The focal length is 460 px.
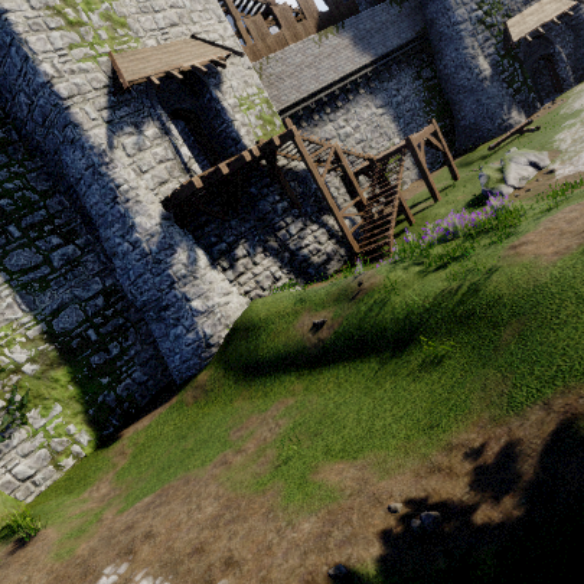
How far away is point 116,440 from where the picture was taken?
15.2 meters

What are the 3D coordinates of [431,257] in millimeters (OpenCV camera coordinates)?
(3527, -802, 12023)

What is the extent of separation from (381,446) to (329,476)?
3.53ft

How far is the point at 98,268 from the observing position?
17331 millimetres

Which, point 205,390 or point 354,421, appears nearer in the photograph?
point 354,421

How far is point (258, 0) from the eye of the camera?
2694 cm

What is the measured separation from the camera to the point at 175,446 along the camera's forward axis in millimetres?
13192

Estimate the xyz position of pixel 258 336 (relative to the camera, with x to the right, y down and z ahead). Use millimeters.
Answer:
(-1098, 1524, 14906)

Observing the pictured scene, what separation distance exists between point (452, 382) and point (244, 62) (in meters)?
18.1

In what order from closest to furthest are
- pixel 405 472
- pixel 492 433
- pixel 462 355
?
pixel 492 433
pixel 405 472
pixel 462 355

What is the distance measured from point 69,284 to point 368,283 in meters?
10.7

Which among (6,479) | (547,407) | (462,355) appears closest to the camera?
(547,407)

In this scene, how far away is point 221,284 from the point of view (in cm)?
1675

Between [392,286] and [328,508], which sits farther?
[392,286]

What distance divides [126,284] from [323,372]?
8.29m

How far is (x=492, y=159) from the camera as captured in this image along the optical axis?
26346 mm

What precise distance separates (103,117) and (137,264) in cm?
493

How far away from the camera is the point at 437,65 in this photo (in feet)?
105

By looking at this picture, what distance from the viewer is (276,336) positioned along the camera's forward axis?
568 inches

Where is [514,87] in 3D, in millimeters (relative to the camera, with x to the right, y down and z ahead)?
(14253, -12951, 32006)

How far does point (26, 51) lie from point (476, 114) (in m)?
26.2

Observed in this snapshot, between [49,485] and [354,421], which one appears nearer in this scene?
[354,421]

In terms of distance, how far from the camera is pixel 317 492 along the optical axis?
7654 millimetres
